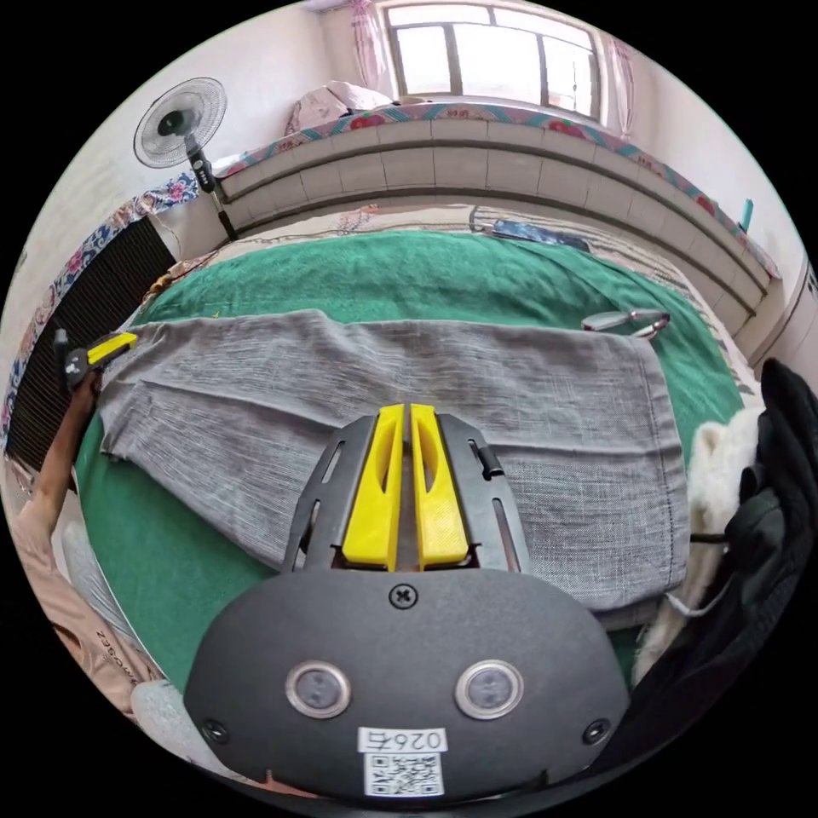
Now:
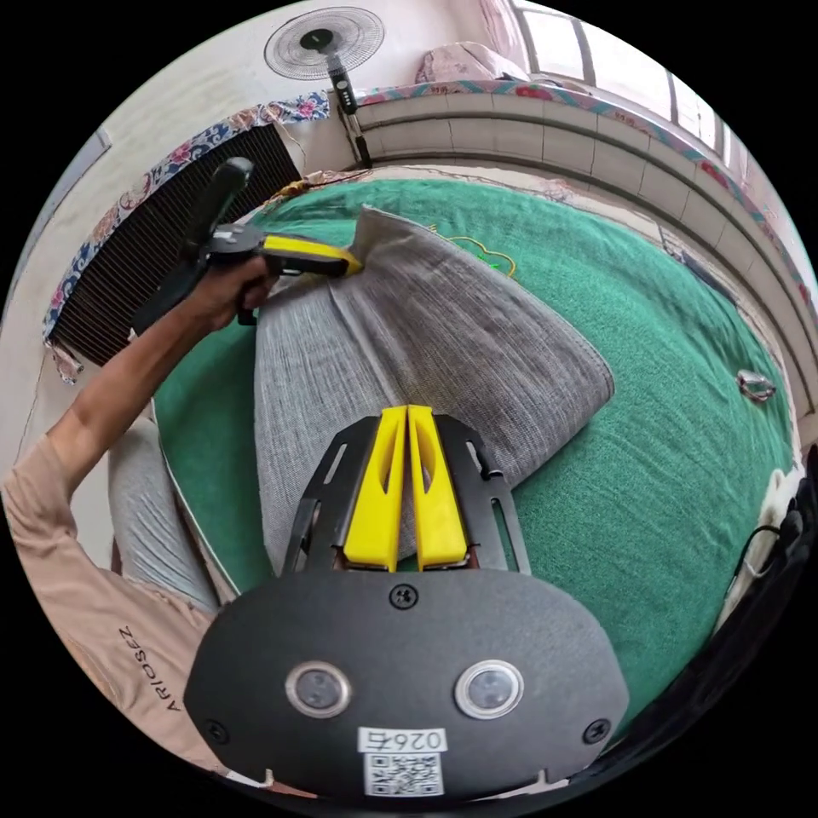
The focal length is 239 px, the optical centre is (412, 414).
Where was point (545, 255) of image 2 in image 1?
[284, 307]
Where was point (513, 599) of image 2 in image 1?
on the gripper
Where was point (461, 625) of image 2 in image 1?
on the gripper
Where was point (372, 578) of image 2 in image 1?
on the gripper
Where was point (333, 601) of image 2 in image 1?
on the gripper
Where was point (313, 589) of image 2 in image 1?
on the gripper
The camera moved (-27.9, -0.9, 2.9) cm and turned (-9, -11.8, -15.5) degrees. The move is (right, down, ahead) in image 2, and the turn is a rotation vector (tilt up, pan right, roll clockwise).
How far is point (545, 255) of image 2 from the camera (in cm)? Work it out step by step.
Match in image 1: (284, 307)
Lens distortion: too large to triangulate
Estimated depth ≈ 28.6 cm
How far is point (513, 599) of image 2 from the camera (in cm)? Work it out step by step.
Match in image 1: it moves with the camera, so can't triangulate
Estimated depth ≈ 4.2 cm
